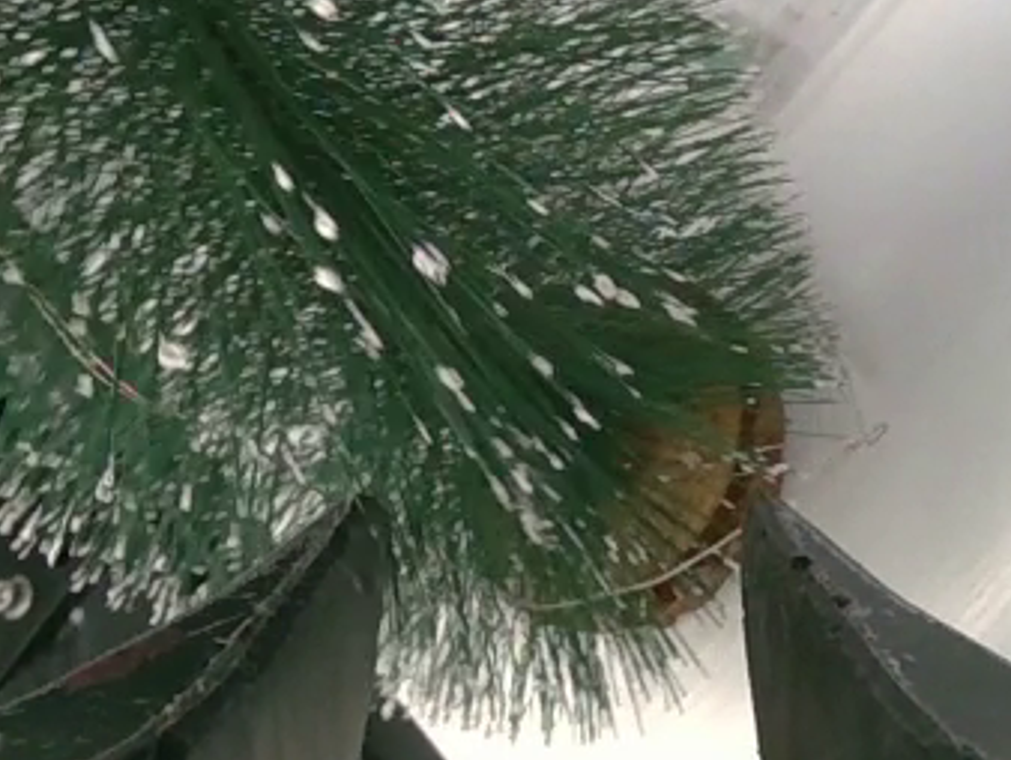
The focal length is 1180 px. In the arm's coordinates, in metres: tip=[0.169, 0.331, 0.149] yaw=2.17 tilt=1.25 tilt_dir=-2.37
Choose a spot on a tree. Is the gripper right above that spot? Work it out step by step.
Tree: pixel (195, 43)
Going straight down, the gripper lands at: (838, 638)
Error right in the image ≈ -0.038 m
Error up in the image ≈ 0.062 m
Image right, in the arm's axes = (cos(yaw), sin(yaw)) = (cos(2.17), sin(2.17)) = (-0.564, 0.826)
Image up, in the arm's axes = (-sin(yaw), cos(yaw)) = (-0.826, -0.564)
Move = error right × image right + error up × image up = -0.038 × (-0.564, 0.826) + 0.062 × (-0.826, -0.564) = (-0.030, -0.066) m
Goal = tip + move = (0.169, 0.331) + (-0.030, -0.066) = (0.139, 0.265) m
Distance to move = √((-0.030)² + (-0.066)²) = 0.072 m
Lined up (within 0.02 m)? 0.072 ≥ 0.02, so no
